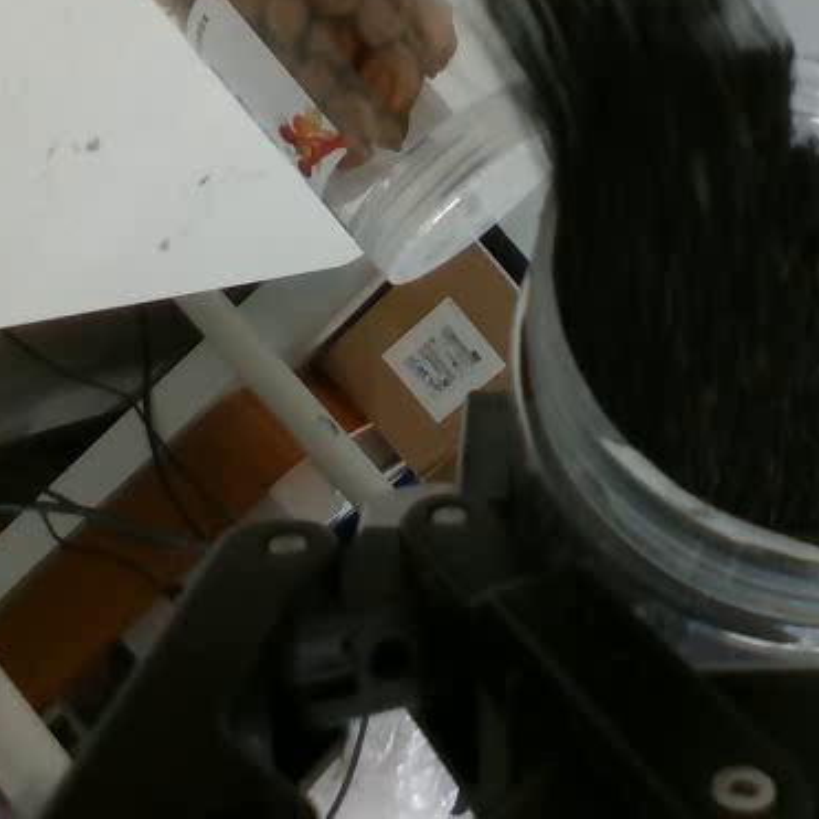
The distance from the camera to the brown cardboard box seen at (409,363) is 1.401 m.
